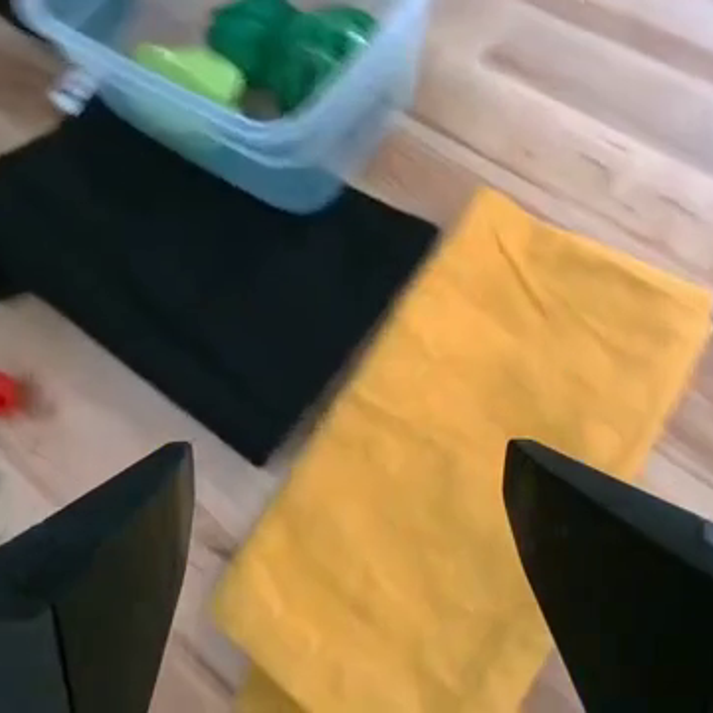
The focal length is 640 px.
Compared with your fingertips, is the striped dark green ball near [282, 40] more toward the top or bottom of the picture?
top

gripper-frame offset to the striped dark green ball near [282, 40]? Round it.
left 0.02 metres; up 0.09 metres; forward 0.24 metres

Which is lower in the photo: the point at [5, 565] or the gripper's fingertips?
the point at [5, 565]

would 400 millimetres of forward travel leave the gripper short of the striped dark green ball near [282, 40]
no

